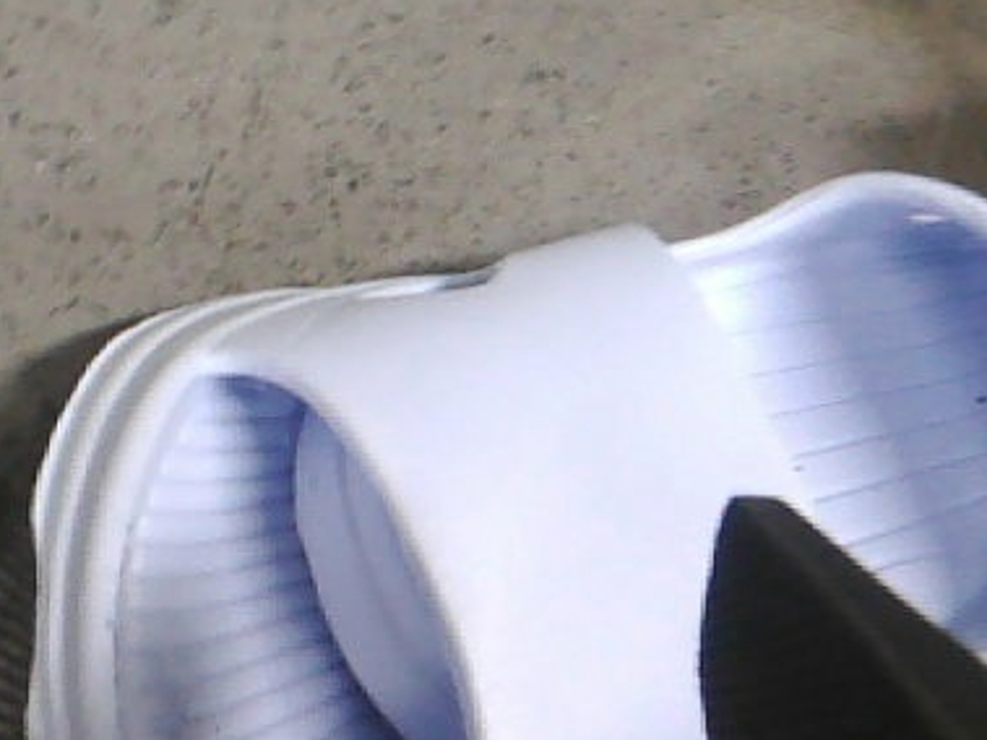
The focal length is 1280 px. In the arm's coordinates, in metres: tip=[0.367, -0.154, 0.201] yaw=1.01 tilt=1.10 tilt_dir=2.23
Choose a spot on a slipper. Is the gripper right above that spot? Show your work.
Slipper: pixel (373, 538)
Spot straight below the gripper: (135, 703)
Error right in the image ≈ 0.032 m
Error up in the image ≈ 0.027 m
Image right, in the arm's axes = (cos(yaw), sin(yaw)) = (cos(1.01), sin(1.01)) = (0.532, 0.847)
Image up, in the arm's axes = (-sin(yaw), cos(yaw)) = (-0.847, 0.532)
Move = error right · image right + error up · image up = 0.032 · (0.532, 0.847) + 0.027 · (-0.847, 0.532) = (-0.006, 0.041) m
New position = tip + move = (0.367, -0.154) + (-0.006, 0.041) = (0.361, -0.113) m
Length of the move = √((-0.006)² + 0.041²) = 0.041 m
Lined up (within 0.02 m)? 0.041 ≥ 0.02, so no
